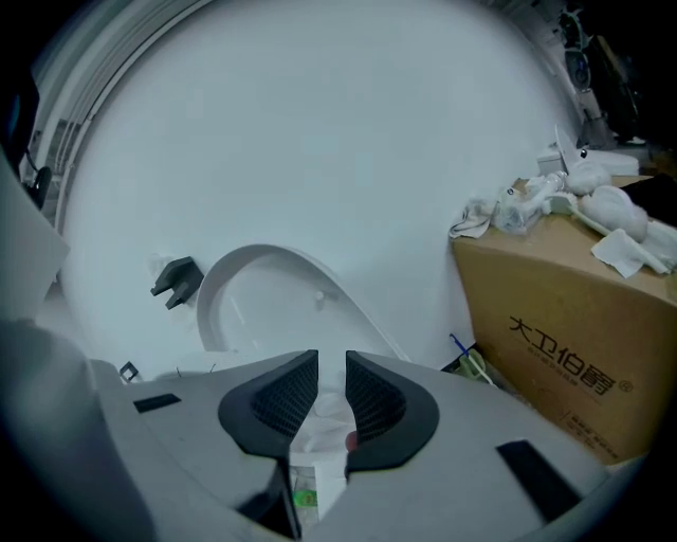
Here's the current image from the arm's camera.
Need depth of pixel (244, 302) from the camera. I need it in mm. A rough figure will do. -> 288
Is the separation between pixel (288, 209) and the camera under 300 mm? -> Nope
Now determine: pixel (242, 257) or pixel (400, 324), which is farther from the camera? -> pixel (400, 324)
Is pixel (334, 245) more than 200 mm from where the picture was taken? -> Yep
